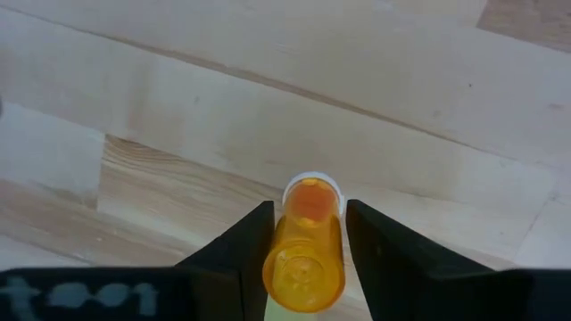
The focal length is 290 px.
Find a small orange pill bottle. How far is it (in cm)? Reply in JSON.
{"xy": [303, 250], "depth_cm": 7.3}
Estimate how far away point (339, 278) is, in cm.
7.5
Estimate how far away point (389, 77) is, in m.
0.118
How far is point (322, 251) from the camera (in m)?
0.074
